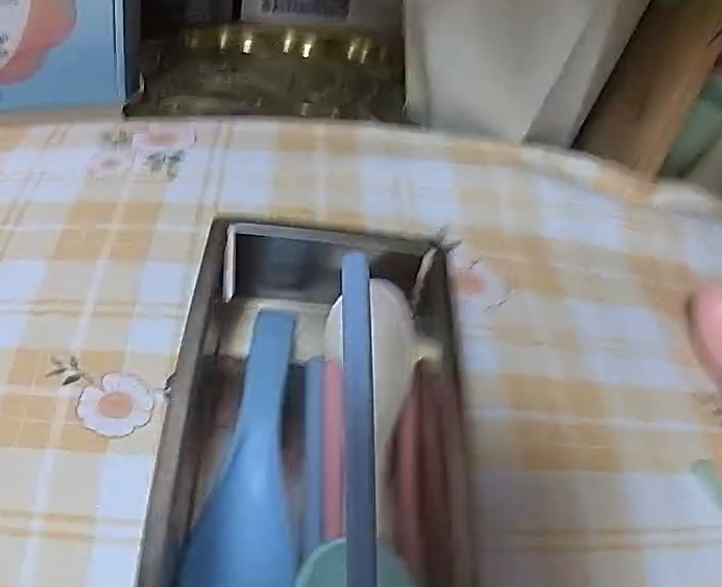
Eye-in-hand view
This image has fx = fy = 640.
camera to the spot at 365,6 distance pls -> Maybe 58.5 centimetres.
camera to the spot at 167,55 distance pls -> Maybe 50.2 centimetres.
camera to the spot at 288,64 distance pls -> Maybe 52.7 centimetres.
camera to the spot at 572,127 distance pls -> Maybe 41.9 centimetres.
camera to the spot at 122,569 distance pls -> Maybe 18.6 centimetres.
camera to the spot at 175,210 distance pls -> Maybe 32.2 centimetres.
